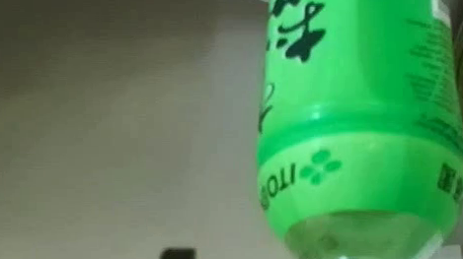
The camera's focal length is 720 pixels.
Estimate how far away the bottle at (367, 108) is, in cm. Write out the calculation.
Real span: about 6.1 cm
Opposite edges: (261, 108), (460, 108)
Span in the image = 460 - 261 = 199 px
Distance from the camera = focal length * real span / span in the image = 720 * 6.1 / 199 = 22.1 cm
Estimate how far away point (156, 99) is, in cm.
89.4
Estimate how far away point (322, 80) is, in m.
0.213
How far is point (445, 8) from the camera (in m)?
0.236
